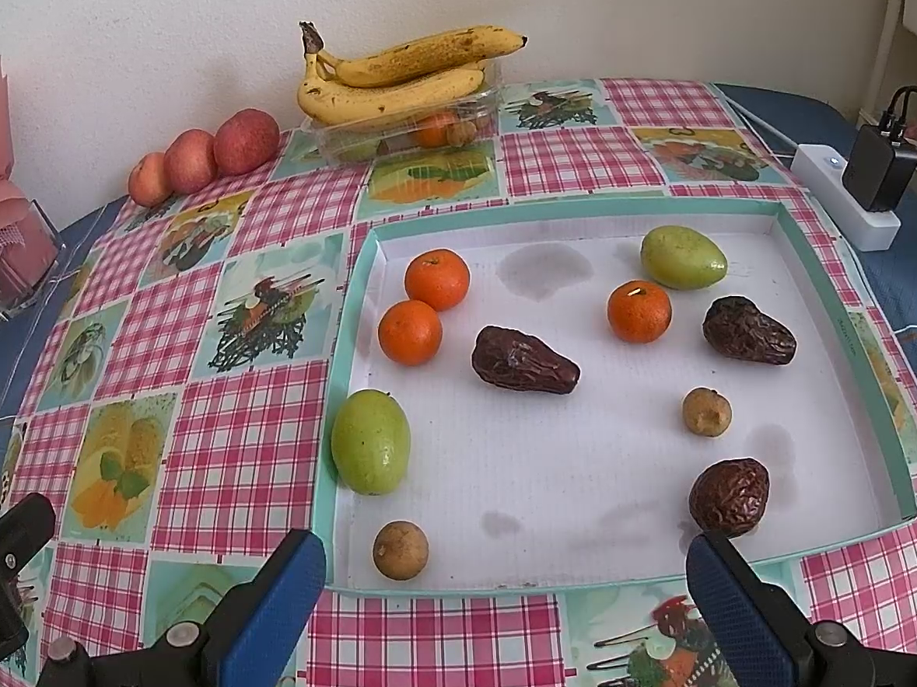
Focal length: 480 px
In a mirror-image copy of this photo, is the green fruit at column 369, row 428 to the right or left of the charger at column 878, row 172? Right.
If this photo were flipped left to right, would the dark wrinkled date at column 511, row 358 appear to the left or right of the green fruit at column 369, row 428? Left.
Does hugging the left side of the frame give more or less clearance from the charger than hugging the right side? More.
